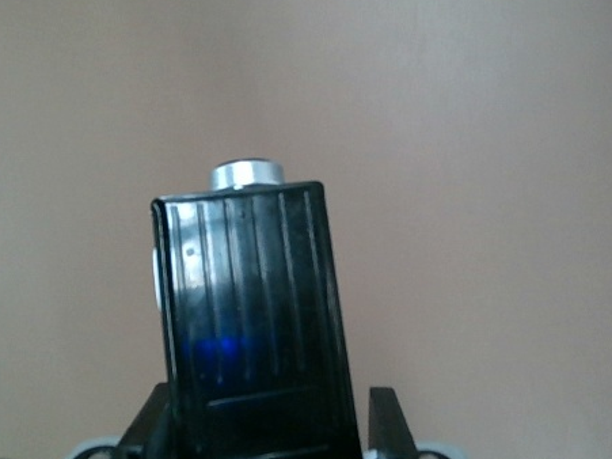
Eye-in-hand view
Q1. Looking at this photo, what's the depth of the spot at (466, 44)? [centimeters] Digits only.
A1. 46.2

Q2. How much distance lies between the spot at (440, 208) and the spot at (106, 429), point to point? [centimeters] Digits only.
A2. 40.1

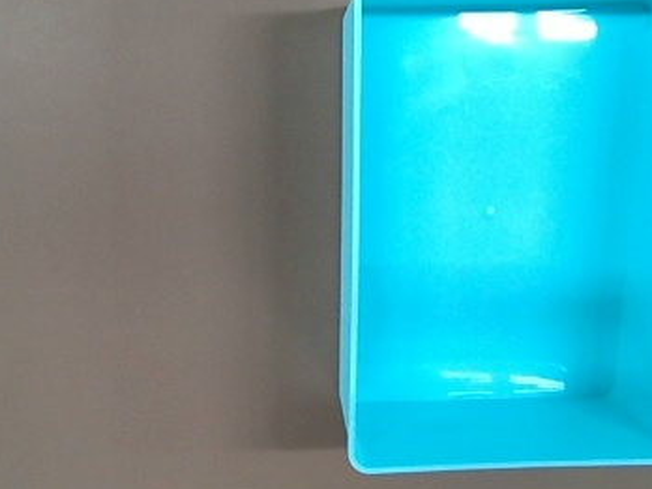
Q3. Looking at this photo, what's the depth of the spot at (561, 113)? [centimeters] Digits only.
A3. 56.8

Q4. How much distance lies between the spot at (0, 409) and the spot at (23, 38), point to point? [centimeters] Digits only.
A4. 28.5

